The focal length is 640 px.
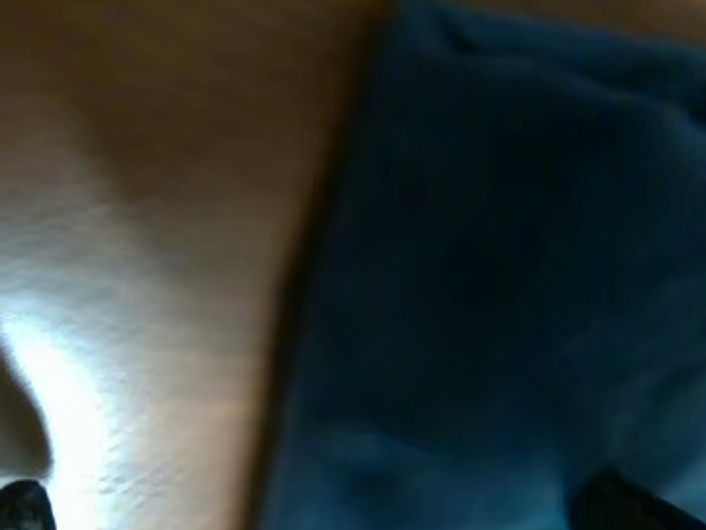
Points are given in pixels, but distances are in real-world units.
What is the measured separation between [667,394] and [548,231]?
61 mm

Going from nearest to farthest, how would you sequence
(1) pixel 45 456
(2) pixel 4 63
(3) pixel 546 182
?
(2) pixel 4 63 → (1) pixel 45 456 → (3) pixel 546 182

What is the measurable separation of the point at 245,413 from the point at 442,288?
4.2 cm

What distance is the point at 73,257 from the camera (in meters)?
0.088

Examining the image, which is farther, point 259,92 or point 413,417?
point 413,417

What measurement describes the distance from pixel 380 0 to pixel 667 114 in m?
0.065

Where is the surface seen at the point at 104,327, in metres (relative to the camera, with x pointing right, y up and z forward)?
(-0.038, -0.009, 0.094)

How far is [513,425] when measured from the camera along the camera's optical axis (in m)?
0.135

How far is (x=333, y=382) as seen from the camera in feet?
0.379

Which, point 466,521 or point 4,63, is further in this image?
point 466,521

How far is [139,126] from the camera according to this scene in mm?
85

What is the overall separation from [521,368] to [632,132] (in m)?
0.050

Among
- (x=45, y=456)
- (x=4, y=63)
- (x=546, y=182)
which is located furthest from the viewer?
(x=546, y=182)

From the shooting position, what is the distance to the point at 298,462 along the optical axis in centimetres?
12.0

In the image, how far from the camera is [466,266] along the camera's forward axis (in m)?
0.119

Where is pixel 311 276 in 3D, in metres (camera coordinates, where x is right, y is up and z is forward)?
(-0.007, -0.002, 0.107)

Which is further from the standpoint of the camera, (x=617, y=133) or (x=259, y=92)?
(x=617, y=133)

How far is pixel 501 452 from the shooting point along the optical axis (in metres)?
0.135

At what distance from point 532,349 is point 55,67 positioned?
100mm

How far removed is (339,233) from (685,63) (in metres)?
0.077

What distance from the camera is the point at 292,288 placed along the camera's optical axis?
106 mm

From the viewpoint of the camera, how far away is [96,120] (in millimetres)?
82

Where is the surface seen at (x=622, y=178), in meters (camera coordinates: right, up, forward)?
(0.052, 0.016, 0.126)
